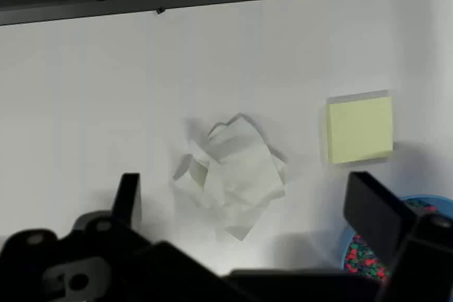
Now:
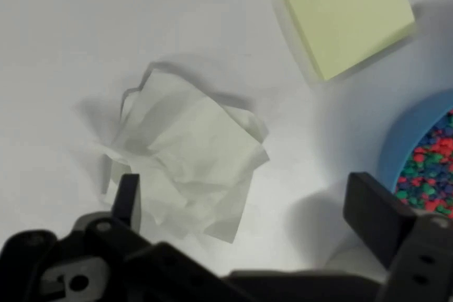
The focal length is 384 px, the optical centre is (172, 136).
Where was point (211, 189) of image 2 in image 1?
[241, 203]
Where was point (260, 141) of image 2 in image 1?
[283, 183]
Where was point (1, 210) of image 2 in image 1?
[107, 163]
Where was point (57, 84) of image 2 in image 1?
[183, 102]
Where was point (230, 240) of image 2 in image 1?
[240, 239]
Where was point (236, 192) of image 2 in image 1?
[255, 211]
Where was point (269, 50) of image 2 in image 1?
[308, 133]
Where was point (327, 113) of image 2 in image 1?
[326, 184]
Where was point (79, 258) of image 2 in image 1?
on the gripper
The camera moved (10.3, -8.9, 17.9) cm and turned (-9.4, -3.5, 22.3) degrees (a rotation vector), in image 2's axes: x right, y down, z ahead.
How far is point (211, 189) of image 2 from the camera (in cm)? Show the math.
Same point in image 1: (241, 203)
Lens distortion: small
Without the rotation = (241, 203) rotated by (9.4, 3.5, -22.3) degrees = (273, 106)
Parallax in y = 106 - 189 = -83 px
Pixels from centre = 106 - 136 = -30 px
Depth = (focal length * move down - pixels from centre * move ahead) / parallax = (384 * (-8.9) - (-30) * 17.9) / (-83) = (-3417.6 - (-537)) / (-83) = -2880.6 / (-83) = 34.7 cm
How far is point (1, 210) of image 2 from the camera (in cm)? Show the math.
Same point in image 1: (107, 163)
Lens distortion: small
Without the rotation = (107, 163) rotated by (9.4, 3.5, -22.3) degrees = (133, 119)
Parallax in x = 133 - 1 = 132 px
Pixels from centre = 133 - 172 = -39 px
Depth = (focal length * move right - pixels from centre * move ahead) / parallax = (384 * 10.3 - (-39) * 17.9) / 132 = (3955.2 - (-698.1)) / 132 = 4653.3 / 132 = 35.3 cm
